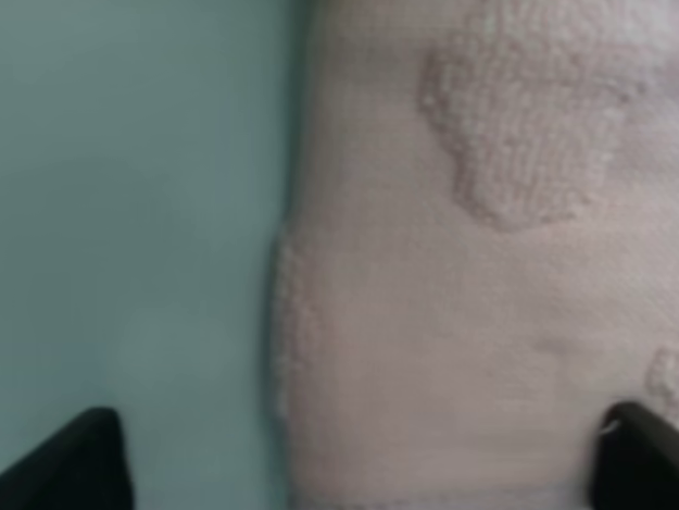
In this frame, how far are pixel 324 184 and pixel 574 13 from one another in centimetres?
4.2

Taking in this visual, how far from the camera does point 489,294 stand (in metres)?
0.107

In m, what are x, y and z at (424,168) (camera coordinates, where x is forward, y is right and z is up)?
(0.100, 0.013, 0.013)

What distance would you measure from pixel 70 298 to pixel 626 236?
91 millimetres

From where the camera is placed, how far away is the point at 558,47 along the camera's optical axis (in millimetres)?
92

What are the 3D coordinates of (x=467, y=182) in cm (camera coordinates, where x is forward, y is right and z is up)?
(10.0, 1.9, 1.1)

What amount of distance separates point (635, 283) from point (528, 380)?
0.076ft

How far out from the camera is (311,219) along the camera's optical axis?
10.4 cm

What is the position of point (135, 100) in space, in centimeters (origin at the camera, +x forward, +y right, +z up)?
(10.1, -3.1, 2.3)

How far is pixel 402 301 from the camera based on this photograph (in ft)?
0.350

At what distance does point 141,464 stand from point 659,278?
95 mm

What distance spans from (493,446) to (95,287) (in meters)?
0.072

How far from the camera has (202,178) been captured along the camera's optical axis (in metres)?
0.105

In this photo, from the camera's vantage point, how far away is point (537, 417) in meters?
0.114

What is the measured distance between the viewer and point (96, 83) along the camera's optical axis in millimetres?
100

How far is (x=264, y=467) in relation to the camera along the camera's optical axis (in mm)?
122

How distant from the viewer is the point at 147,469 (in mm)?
121

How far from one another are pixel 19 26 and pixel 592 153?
0.086 metres
